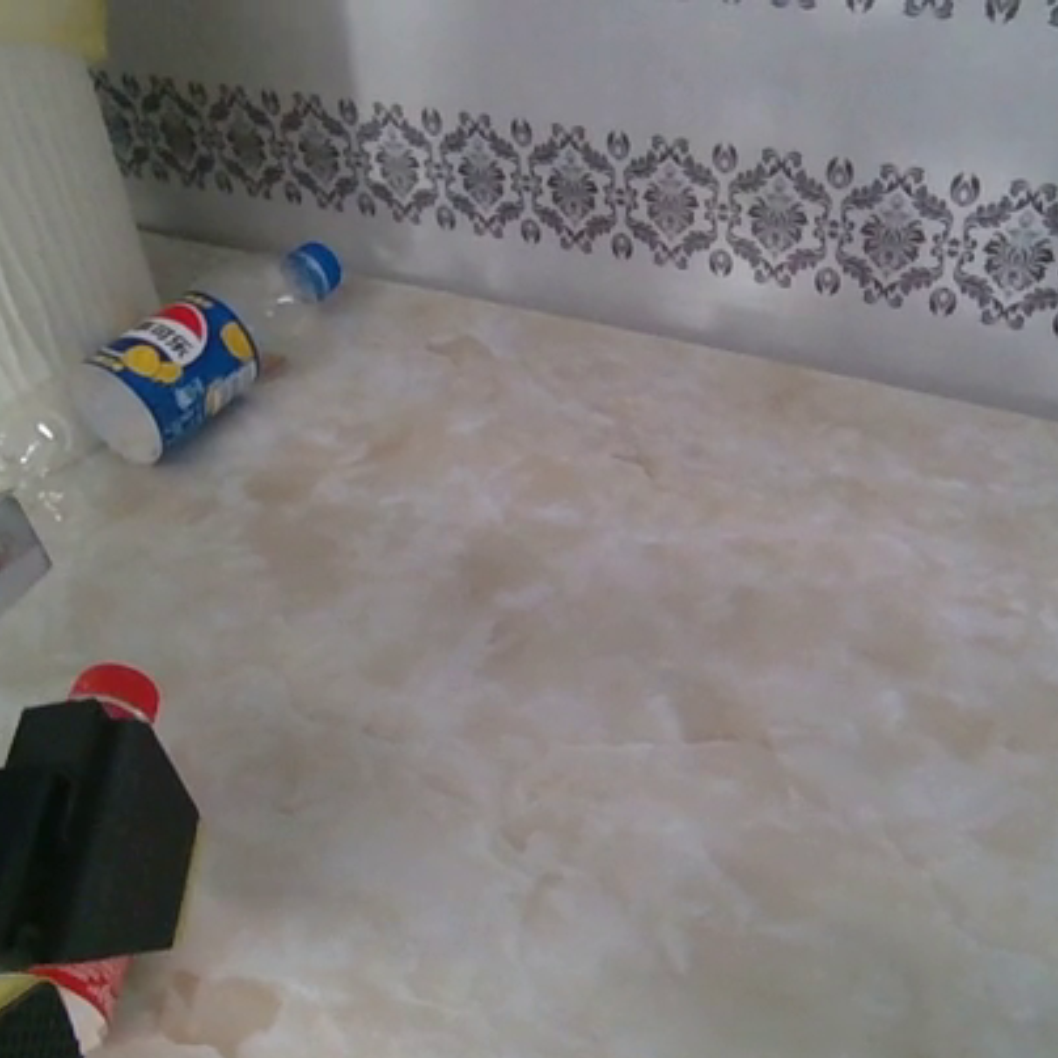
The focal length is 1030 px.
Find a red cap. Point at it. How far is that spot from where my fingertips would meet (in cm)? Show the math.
Where the fingertips would meet: pixel (581, 1028), depth ≈ 9.3 cm
Red cap: pixel (121, 687), depth ≈ 36.4 cm
Ahead = object depth - fingertip depth = 36.4 - 9.3 = 27.1 cm
Right of the fingertips ≈ -16.1 cm
Down from the fingertips ≈ -1.8 cm
Distance = sqrt(ahead^2 + right^2 + down^2) = sqrt(27.1^2 + (-16.1)^2 + (-1.8)^2) = 31.6 cm
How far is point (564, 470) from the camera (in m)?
0.51
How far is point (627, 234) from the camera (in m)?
0.57
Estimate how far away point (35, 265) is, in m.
0.48
